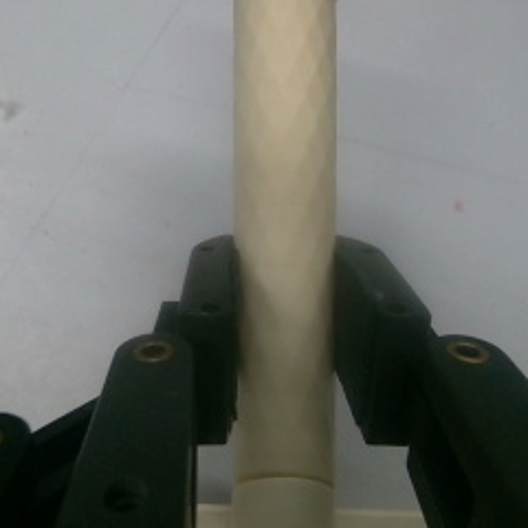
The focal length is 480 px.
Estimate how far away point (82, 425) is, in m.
0.069
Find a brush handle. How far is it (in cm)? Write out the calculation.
Location: (284, 166)
Opposite edges: (241, 263), (332, 264)
Size in the image = sqrt((332 - 241)^2 + (264 - 263)^2) = 91 px
True size: about 1.8 cm
Depth = focal length * true size / size in the image = 480 * 1.8 / 91 = 9.5 cm
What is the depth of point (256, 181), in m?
0.095
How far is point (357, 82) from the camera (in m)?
0.189
